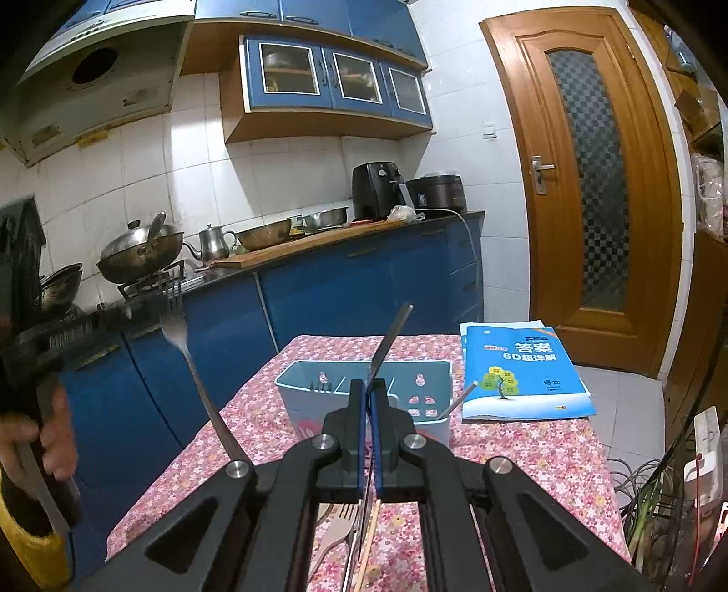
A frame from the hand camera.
Estimate the camera's range to the point at (255, 128).
a: 88 cm
b: 25 cm
c: 47 cm
d: 164 cm
a
Assess if the point at (380, 175) is at a larger distance from the camera than the point at (497, 313).
a: No
b: Yes
a
Verify: the point at (210, 218) has smaller depth from the camera than the point at (474, 168).
a: Yes
b: No
a
How far off is the point at (210, 218) from the point at (474, 168)?
a: 134 cm
b: 72 cm
a
Distance from camera to the point at (580, 176): does it exceed 200 cm?
a: No
b: Yes
a
Along the viewing direction, how far away is the point at (260, 171)?
a: 169 cm
b: 266 cm
c: 107 cm
c
I'm wondering how far the point at (255, 128) is from the point at (380, 175).
a: 59 cm
b: 22 cm
c: 36 cm
d: 96 cm
a
